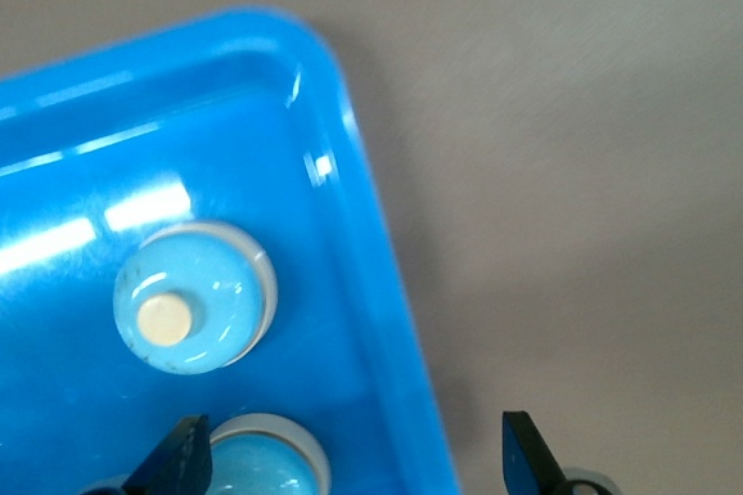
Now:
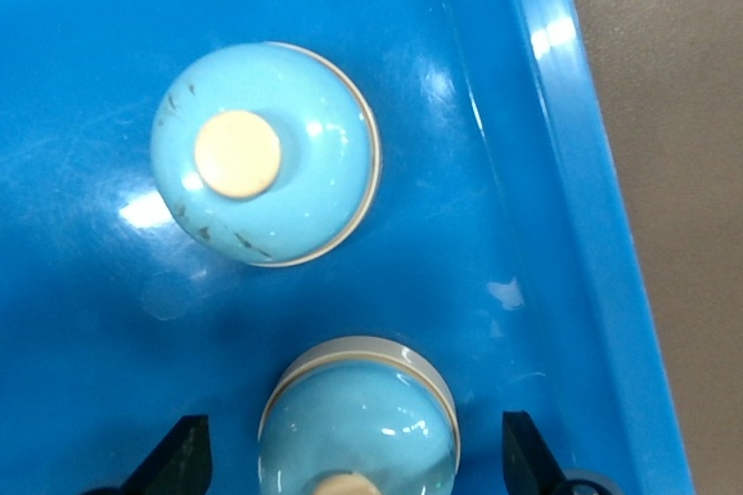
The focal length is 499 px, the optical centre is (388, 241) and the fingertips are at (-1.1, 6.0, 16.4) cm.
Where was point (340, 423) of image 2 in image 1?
[235, 480]
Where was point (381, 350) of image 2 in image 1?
[271, 426]
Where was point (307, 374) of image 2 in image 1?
[221, 441]
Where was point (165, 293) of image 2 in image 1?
[126, 379]
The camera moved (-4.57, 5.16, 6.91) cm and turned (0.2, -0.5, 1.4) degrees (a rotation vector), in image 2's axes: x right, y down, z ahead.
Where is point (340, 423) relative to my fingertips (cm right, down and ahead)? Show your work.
In image 1: (235, 480)
Lens distortion: small
With the camera's turn undone = (235, 480) rotated by (-0.2, 0.5, -1.4) degrees = (245, 485)
Shift in x = 245 - 340 = -95 px
Pixels from centre = 245 - 388 = -143 px
Depth = (focal length * move right - pixels from centre * move ahead) / shift = (499 * (-4.57) - (-143) * 6.91) / (-95) = (-2280.43 - (-988.13)) / (-95) = -1292.3 / (-95) = 13.6 cm
Right of the camera = (x - centre x) * depth / focal length = (340 - 388) * 13.6 / 499 = -1.3 cm
Down from the camera = (y - centre y) * depth / focal length = (423 - 241) * 13.6 / 499 = 5.0 cm
From the fingertips = (right, down, depth) - fingertips = (-1.3, 5.0, 13.6) - (-1.1, 6.0, 16.4) = (-0.2, -1.0, -2.8) cm
Between the fingers? maybe
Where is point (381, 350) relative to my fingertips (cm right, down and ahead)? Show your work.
In image 1: (271, 426)
Lens distortion: small
With the camera's turn undone = (271, 426) rotated by (-0.2, 0.5, -1.4) degrees = (280, 430)
Shift in x = 280 - 381 = -101 px
Pixels from centre = 280 - 388 = -108 px
Depth = (focal length * move right - pixels from centre * move ahead) / shift = (499 * (-4.57) - (-108) * 6.91) / (-101) = (-2280.43 - (-746.28)) / (-101) = -1534.15 / (-101) = 15.2 cm
Right of the camera = (x - centre x) * depth / focal length = (381 - 388) * 15.2 / 499 = -0.2 cm
Down from the camera = (y - centre y) * depth / focal length = (350 - 241) * 15.2 / 499 = 3.3 cm
From the fingertips = (right, down, depth) - fingertips = (-0.2, 3.3, 15.2) - (-1.1, 6.0, 16.4) = (0.9, -2.7, -1.2) cm
Between the fingers? no
